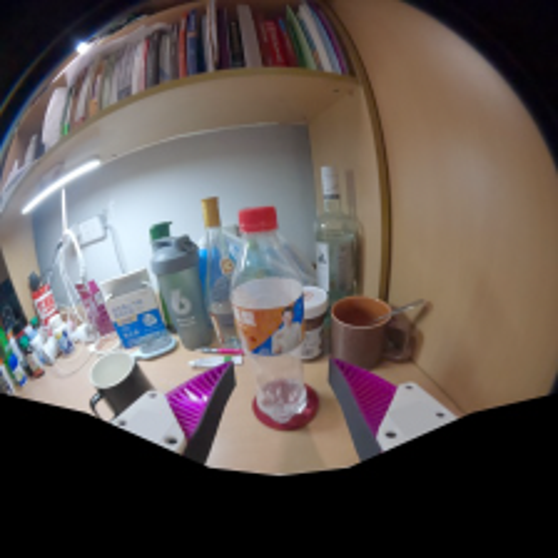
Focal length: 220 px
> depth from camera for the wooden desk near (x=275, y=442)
Estimated at 8.5 inches.
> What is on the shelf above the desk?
A row of books is on the shelf.
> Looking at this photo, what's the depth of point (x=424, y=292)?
10.8 inches.
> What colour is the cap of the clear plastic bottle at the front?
The cap is red.
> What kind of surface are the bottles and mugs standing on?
They are standing on a light wood-coloured desk.
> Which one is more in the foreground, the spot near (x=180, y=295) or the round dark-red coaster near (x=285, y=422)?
The round dark-red coaster, it seems.
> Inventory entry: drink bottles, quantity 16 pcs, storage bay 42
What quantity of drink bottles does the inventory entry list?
16 pcs
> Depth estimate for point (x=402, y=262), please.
Point (x=402, y=262) sits about 12.4 inches away.
